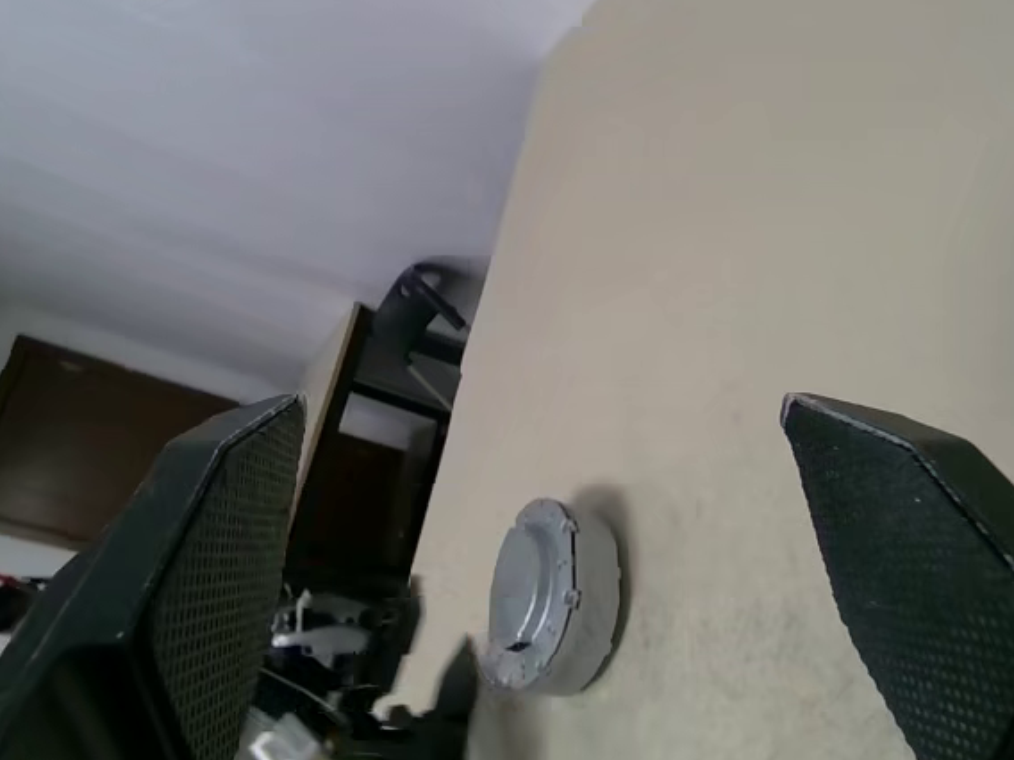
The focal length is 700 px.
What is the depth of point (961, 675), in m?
0.07
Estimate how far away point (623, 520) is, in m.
0.35
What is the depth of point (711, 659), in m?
0.26
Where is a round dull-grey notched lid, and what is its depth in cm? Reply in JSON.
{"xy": [557, 568], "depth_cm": 32.2}
